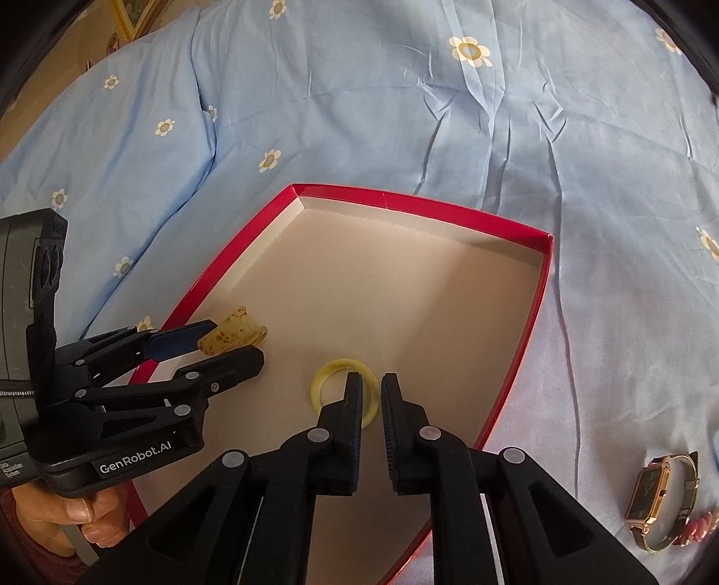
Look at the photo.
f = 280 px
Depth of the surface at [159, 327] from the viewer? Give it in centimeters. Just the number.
25.4
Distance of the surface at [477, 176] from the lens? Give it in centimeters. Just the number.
22.9
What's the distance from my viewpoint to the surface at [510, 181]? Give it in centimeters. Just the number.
20.4
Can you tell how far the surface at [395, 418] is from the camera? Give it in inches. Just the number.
3.5
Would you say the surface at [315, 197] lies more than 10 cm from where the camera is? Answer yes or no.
Yes.
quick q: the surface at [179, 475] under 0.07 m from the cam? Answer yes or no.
No.
